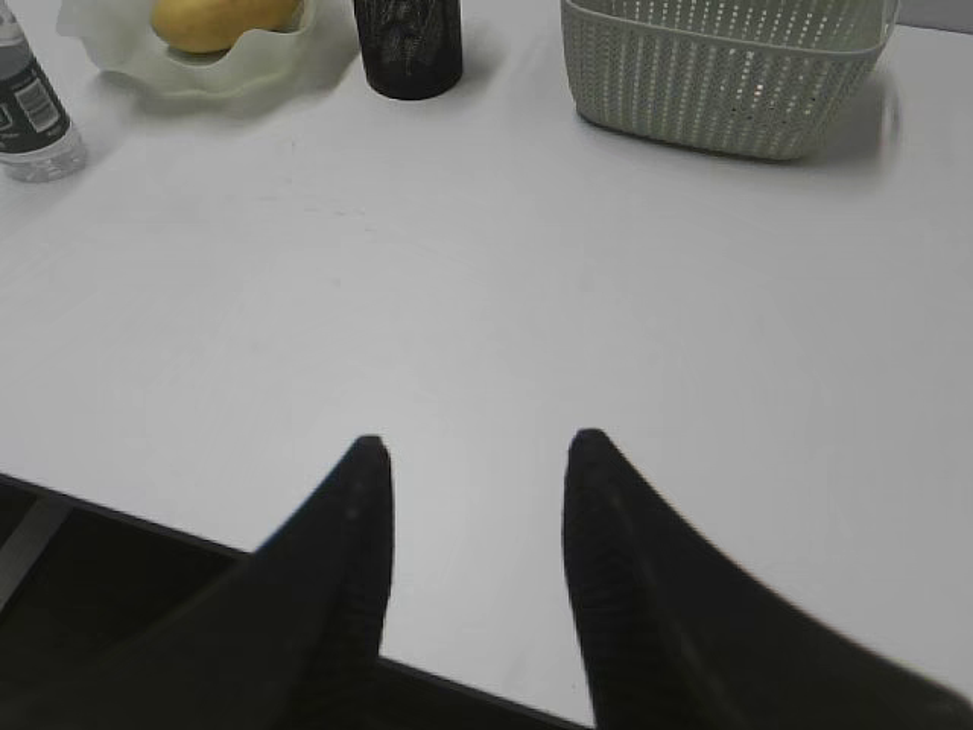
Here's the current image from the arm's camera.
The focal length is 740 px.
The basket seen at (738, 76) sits forty centimetres from the gripper's fingertips.
